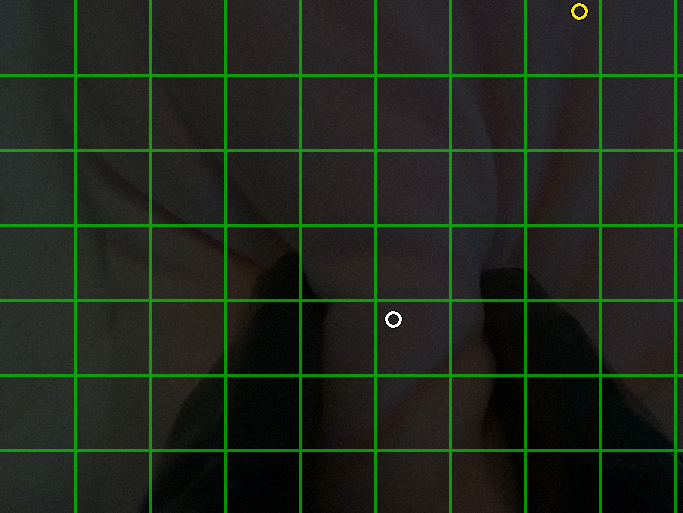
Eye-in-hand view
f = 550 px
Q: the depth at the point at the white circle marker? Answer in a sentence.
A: The camera's distance to the point at the white circle marker comes out to 7.1 cm.
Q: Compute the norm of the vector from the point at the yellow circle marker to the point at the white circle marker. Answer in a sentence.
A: Between the point at the yellow circle marker and the point at the white circle marker, the distance is 6.1 cm.
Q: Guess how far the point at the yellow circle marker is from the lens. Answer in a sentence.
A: The point at the yellow circle marker lies at roughly 8.8 cm from the camera.
